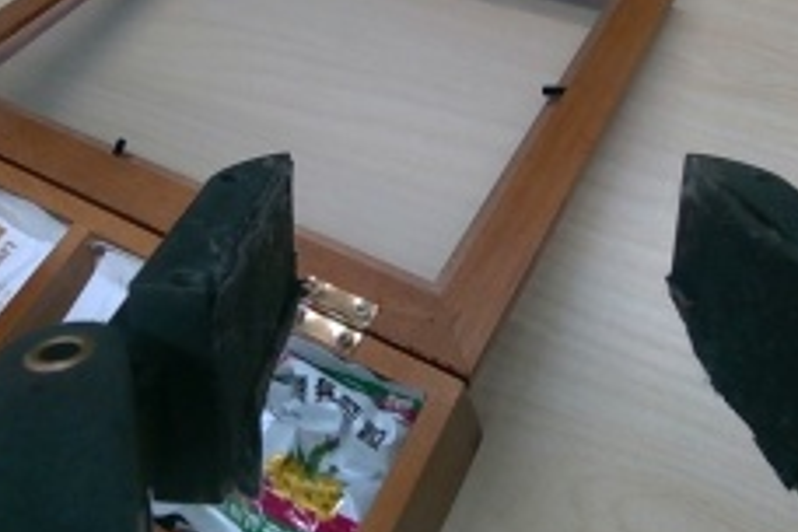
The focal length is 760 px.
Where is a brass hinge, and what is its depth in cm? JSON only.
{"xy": [334, 313], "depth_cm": 20.6}
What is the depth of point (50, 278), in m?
0.226
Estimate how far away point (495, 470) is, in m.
0.225
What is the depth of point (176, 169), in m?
0.308
